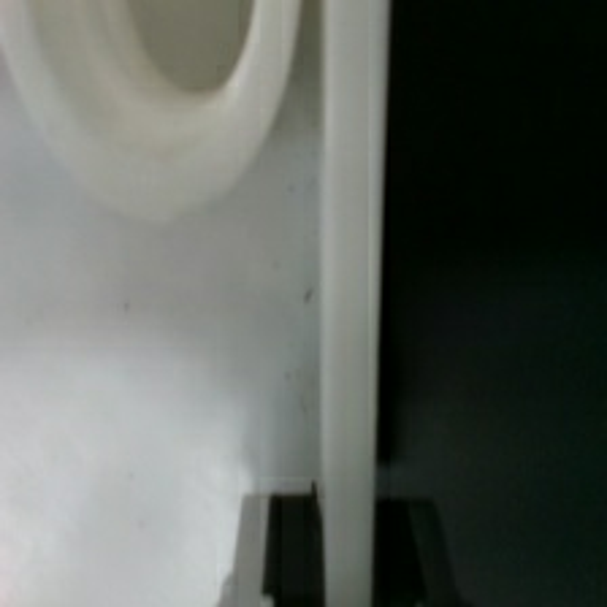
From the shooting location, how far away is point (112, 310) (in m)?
0.07

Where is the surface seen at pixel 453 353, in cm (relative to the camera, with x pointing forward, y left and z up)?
(7.6, -2.6, -0.5)

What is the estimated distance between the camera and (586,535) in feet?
0.28

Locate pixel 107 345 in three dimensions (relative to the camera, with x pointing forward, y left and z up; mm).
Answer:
(74, 35, -5)

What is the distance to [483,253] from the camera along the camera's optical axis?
72 millimetres

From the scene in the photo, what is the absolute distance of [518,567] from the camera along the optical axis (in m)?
0.09

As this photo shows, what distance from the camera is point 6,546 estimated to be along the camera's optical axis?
8.1 cm

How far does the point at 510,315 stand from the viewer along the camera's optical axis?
0.08 m

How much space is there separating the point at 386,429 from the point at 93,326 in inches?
2.06

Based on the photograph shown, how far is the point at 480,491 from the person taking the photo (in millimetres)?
81

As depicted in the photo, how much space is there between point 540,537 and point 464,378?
26mm

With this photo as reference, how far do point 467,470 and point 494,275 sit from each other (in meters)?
0.02

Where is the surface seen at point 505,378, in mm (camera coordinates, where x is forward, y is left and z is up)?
(77, -35, -8)

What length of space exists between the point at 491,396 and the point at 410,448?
15 mm

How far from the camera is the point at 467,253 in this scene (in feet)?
0.24

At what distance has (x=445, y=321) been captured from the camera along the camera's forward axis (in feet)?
0.24
